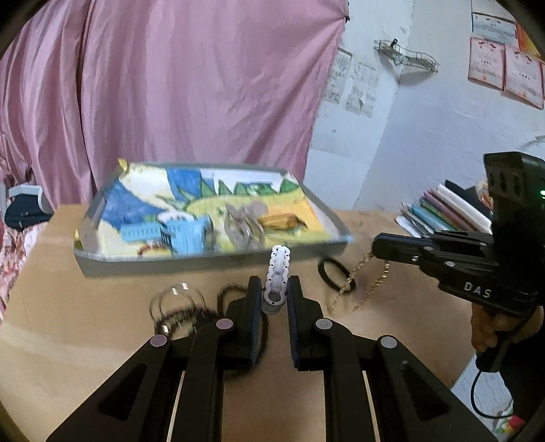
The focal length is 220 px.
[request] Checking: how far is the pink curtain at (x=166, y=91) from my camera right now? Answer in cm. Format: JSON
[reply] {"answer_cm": 60}
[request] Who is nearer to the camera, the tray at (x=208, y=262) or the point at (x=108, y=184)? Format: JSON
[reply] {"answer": "tray at (x=208, y=262)"}
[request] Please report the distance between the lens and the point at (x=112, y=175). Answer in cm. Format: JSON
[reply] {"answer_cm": 29}
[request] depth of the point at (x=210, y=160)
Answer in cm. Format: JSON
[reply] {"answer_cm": 80}
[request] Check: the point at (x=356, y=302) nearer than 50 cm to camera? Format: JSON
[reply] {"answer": true}
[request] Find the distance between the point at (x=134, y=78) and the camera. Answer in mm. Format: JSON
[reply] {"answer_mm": 523}
